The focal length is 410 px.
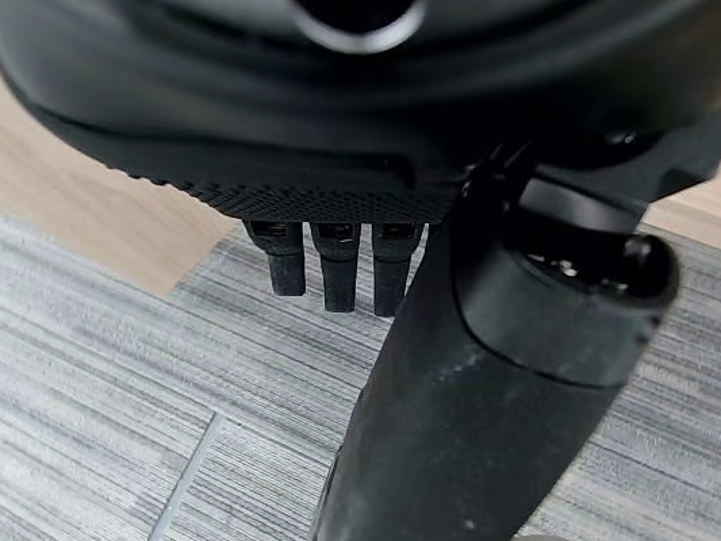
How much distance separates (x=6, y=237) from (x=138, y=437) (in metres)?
0.399

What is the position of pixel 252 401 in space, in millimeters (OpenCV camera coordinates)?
(-148, 179, 557)

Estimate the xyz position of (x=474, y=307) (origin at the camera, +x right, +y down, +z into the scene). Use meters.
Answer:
(0.018, 0.006, 0.063)

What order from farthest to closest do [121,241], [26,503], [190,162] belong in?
[26,503], [121,241], [190,162]

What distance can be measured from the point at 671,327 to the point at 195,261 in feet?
2.168

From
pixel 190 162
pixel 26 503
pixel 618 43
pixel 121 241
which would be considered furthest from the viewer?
pixel 26 503

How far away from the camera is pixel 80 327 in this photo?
0.613m

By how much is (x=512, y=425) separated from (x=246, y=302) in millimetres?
568

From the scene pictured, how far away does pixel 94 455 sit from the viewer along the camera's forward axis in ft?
1.824

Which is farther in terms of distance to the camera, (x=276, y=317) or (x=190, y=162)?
(x=276, y=317)

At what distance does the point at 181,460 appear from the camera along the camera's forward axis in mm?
543

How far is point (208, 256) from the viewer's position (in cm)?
62.5

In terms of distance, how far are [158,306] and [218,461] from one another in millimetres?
240

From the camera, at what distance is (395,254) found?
0.433ft

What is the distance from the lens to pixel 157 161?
0.063 m

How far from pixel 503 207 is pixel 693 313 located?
2.082ft

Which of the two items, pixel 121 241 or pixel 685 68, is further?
pixel 121 241

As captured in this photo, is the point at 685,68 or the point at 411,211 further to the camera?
the point at 411,211

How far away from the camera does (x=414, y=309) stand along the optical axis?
7.4 cm

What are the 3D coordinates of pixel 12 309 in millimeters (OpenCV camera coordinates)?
(-524, 59, 633)

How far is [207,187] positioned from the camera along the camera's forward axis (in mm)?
72

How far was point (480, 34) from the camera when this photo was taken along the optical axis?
0.043 m

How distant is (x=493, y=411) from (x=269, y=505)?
21.51 inches
